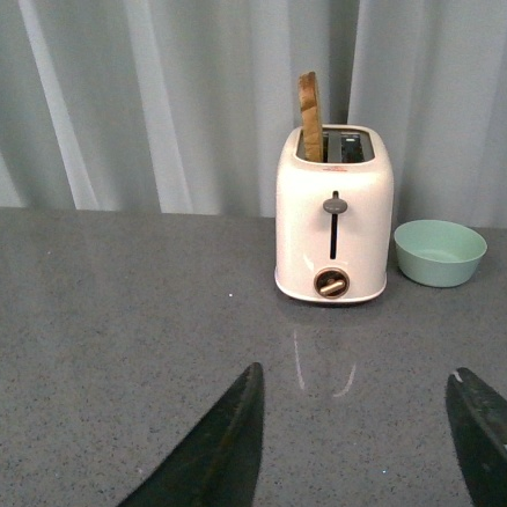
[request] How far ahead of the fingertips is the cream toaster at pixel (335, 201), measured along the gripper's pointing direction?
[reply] 356 millimetres
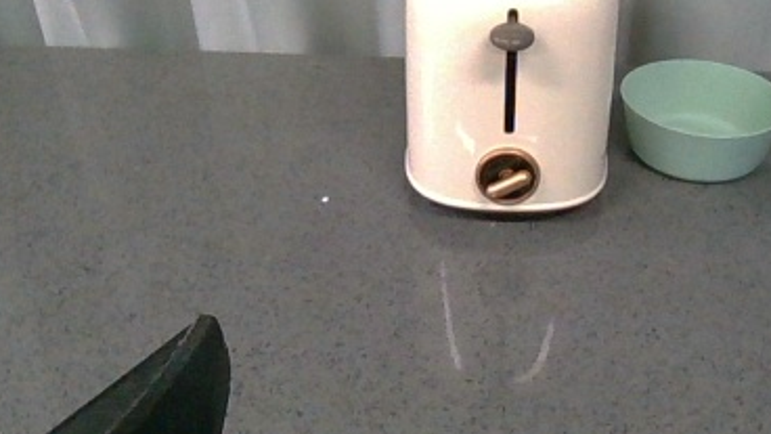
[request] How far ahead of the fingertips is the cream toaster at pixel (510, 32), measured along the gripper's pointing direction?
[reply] 356 millimetres
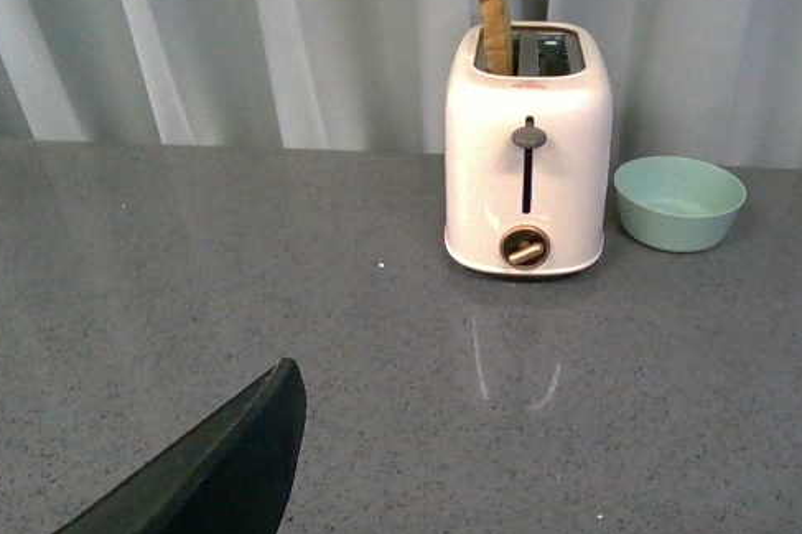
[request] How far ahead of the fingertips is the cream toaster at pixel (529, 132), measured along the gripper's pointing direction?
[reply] 354 millimetres
